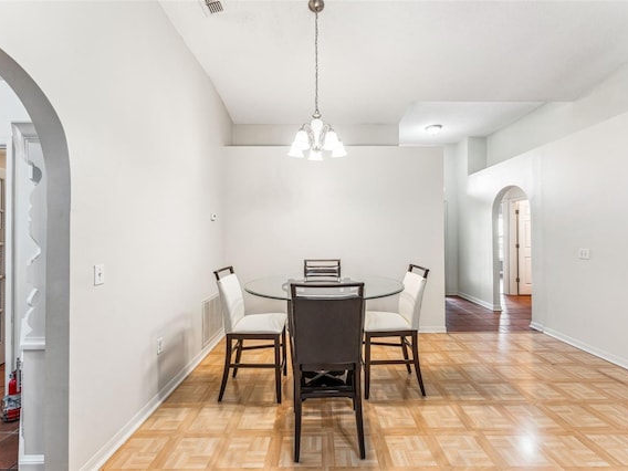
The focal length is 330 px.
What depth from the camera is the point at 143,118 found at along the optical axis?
7.27 feet

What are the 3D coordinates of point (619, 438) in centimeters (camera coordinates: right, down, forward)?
(185, 123, 191)

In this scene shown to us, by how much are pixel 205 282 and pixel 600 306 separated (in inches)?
161

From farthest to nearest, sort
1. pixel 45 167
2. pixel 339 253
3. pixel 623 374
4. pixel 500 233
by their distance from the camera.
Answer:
pixel 500 233 > pixel 339 253 > pixel 623 374 > pixel 45 167

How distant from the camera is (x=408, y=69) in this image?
130 inches

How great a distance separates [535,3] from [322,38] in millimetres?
1635

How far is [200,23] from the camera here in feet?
8.65

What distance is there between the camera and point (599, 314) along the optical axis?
3.24 metres

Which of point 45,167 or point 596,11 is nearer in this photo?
point 45,167

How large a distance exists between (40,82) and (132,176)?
2.41ft

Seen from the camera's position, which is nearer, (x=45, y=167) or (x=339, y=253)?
(x=45, y=167)

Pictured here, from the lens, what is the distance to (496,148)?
5857 mm

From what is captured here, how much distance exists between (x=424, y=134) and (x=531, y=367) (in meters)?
4.28

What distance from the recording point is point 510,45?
2890 millimetres

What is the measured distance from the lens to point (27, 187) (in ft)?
6.79

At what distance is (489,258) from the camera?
17.8ft

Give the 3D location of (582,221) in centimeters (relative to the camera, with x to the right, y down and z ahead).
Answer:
(293, -15, 346)

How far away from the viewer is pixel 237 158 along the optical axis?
170 inches

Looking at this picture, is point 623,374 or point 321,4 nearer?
point 321,4

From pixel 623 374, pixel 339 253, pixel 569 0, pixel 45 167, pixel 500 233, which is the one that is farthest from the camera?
pixel 500 233

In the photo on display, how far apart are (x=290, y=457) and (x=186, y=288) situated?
170cm

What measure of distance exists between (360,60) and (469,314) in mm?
4042

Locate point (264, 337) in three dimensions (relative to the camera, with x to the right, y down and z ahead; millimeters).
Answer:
(-372, 781, 2509)
